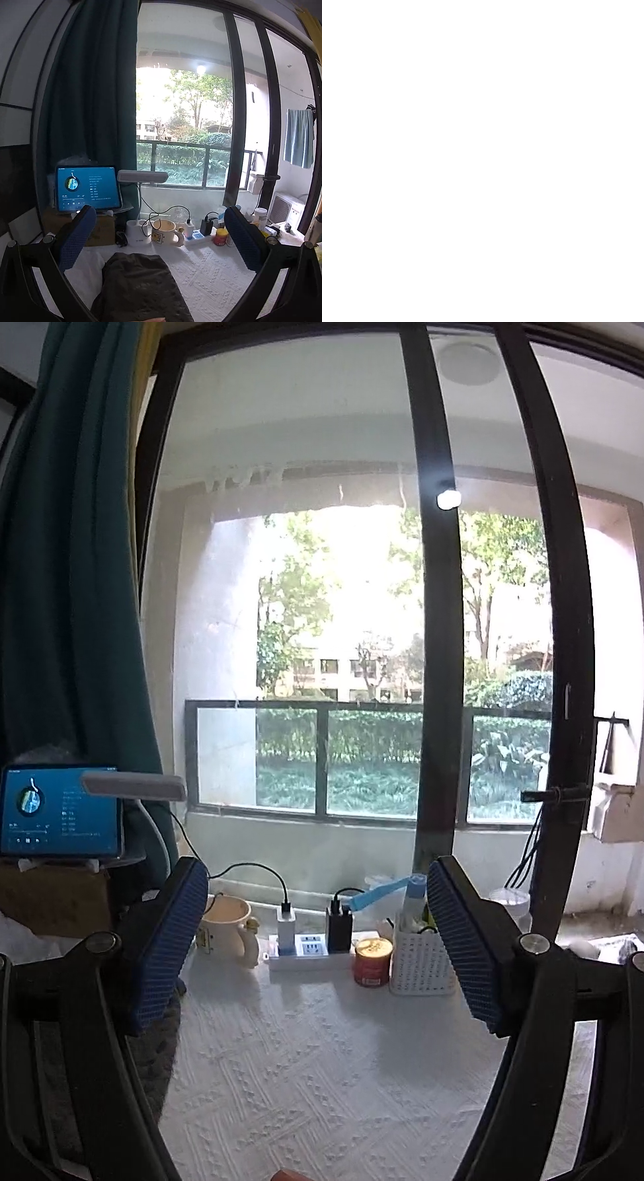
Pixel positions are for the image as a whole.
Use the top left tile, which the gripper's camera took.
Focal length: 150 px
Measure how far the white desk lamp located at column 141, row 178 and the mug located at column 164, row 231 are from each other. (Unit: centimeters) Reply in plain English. Straight-line distance, the white desk lamp located at column 141, row 178 to the mug located at column 164, row 231: 23.2 centimeters.
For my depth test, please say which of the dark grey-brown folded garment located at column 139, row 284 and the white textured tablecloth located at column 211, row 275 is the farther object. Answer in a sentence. Of the two, the dark grey-brown folded garment located at column 139, row 284 and the white textured tablecloth located at column 211, row 275, the farther is the white textured tablecloth.
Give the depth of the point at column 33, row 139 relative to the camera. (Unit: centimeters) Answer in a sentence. From the lens, the point at column 33, row 139 is about 37.3 centimeters away.
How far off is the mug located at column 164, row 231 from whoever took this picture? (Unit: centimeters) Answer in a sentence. Along the camera's viewing axis, the mug located at column 164, row 231 is 50.4 centimeters out.
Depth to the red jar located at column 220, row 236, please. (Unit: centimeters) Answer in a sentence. Relative to the camera, the red jar located at column 220, row 236 sits at a depth of 51.6 centimeters.
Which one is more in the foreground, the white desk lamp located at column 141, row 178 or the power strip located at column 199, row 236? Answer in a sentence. For the white desk lamp located at column 141, row 178 versus the power strip located at column 199, row 236, closer to the camera is the white desk lamp.
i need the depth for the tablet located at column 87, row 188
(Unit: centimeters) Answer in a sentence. Relative to the camera, the tablet located at column 87, row 188 sits at a depth of 45.9 centimeters.
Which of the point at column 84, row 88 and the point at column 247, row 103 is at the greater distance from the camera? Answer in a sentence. Of the point at column 84, row 88 and the point at column 247, row 103, the more remote from the camera is the point at column 247, row 103.
